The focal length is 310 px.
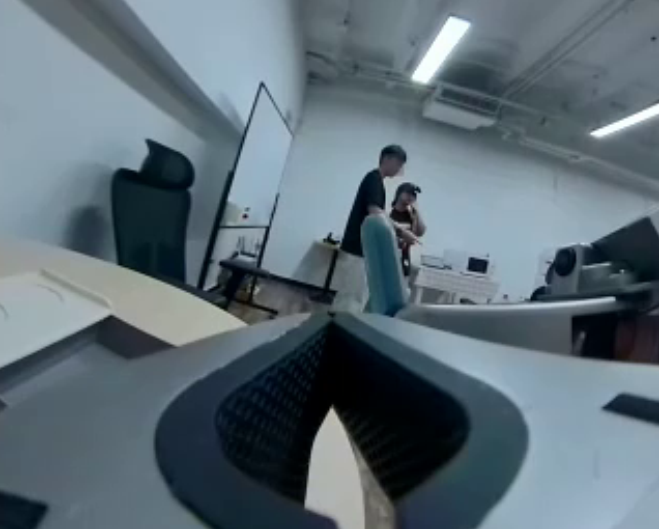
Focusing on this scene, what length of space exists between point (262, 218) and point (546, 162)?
4.624m

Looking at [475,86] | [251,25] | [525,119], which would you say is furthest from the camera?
[525,119]

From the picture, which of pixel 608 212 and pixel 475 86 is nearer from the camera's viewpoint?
pixel 475 86

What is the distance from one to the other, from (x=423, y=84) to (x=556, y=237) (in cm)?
328.6

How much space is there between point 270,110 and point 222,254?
1799 millimetres

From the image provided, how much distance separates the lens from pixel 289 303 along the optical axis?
3.635 m

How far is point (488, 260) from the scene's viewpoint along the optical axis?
3609mm

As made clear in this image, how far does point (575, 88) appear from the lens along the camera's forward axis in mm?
3208

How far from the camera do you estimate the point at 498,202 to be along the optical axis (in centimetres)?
435.8

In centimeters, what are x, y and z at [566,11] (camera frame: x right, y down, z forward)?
(236.9, -220.6, 188.4)

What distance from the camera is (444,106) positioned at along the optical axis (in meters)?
3.569

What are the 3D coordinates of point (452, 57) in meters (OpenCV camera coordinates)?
(1.611, -2.509, 3.171)

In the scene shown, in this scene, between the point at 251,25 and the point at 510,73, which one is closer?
the point at 251,25

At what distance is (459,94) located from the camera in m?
3.495

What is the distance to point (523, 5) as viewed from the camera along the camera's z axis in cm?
199.3

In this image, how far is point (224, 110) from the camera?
1632 mm

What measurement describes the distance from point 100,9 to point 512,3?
3347mm

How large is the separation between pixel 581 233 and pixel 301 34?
5.343 metres

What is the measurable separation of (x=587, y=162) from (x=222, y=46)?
597.7 centimetres

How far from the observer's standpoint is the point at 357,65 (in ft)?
11.079

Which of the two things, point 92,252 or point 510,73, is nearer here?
point 92,252

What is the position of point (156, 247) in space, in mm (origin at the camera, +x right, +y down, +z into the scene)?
(-707, -35, 1221)

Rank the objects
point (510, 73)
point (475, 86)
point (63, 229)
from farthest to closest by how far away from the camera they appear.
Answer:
1. point (475, 86)
2. point (510, 73)
3. point (63, 229)
